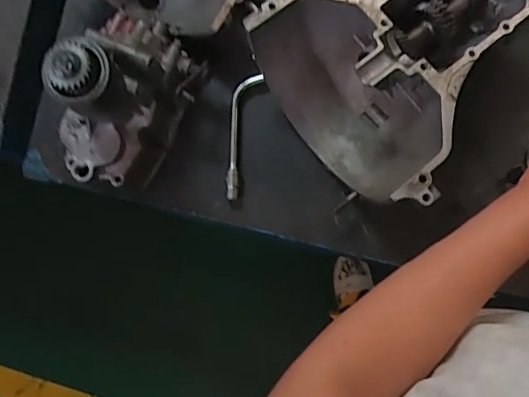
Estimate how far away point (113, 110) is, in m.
0.535
